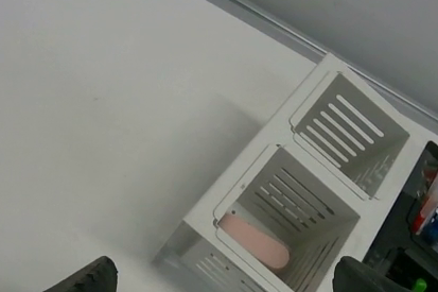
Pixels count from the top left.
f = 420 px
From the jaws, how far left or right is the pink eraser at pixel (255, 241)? right: 22mm
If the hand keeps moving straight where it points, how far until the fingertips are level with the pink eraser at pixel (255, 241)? 112mm
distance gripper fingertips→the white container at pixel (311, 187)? 157mm
